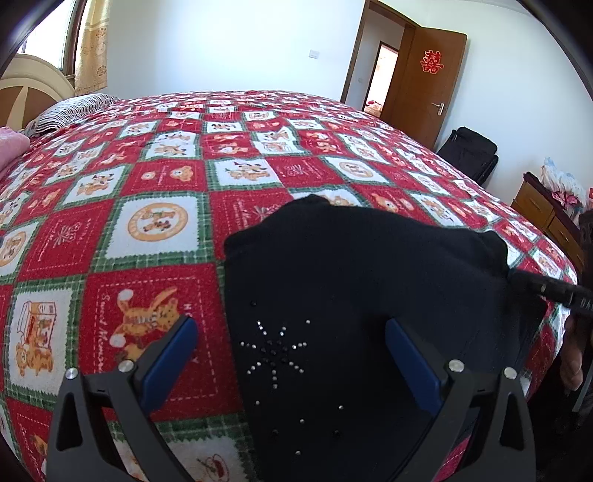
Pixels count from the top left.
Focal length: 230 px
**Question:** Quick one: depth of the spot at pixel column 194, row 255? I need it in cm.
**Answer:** 14.9cm from the camera.

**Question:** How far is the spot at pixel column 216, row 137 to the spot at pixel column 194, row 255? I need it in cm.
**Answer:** approx 29.9cm

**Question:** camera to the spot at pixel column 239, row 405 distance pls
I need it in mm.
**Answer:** I'd estimate 90mm.

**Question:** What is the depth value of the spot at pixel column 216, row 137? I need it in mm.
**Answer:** Depth: 353mm.

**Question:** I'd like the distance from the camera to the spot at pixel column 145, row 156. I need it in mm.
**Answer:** That's 252mm.

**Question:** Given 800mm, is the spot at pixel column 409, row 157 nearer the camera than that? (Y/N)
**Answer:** Y

